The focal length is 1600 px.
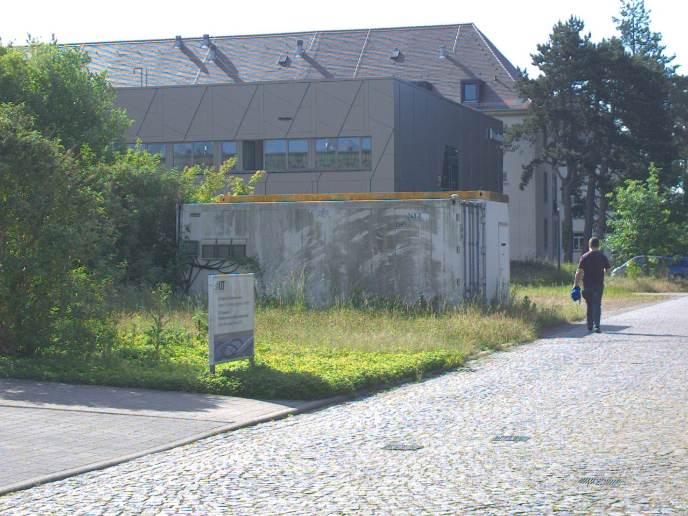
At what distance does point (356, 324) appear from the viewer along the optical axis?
27917 mm

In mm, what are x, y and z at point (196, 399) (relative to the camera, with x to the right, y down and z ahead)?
(-1478, 1405, 16052)

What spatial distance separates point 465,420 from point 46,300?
7.35 m

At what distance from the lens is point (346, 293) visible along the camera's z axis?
3231 centimetres

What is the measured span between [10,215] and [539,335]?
1139 centimetres

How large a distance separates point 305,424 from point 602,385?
5.11 meters

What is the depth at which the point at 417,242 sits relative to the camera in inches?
1255

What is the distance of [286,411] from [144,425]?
2.04 metres

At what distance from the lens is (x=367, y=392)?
58.2ft

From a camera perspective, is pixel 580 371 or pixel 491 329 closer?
pixel 580 371

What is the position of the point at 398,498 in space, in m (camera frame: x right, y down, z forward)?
(0.33, 1.45, 9.71)

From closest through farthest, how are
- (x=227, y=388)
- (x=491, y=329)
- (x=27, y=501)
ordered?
(x=27, y=501) < (x=227, y=388) < (x=491, y=329)

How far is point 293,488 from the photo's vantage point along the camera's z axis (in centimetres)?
1015

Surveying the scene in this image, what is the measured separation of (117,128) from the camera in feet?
128

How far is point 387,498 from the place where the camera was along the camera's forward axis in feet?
32.1

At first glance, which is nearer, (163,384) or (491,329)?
(163,384)

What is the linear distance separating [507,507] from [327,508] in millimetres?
1062

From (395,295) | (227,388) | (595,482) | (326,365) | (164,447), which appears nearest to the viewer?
(595,482)

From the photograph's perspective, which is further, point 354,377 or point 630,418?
point 354,377

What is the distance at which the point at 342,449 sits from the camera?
12.3m

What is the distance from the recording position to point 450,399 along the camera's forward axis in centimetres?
1700

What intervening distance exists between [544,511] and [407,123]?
69.3 metres

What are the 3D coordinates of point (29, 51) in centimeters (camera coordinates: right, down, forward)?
(-686, -448, 3497)
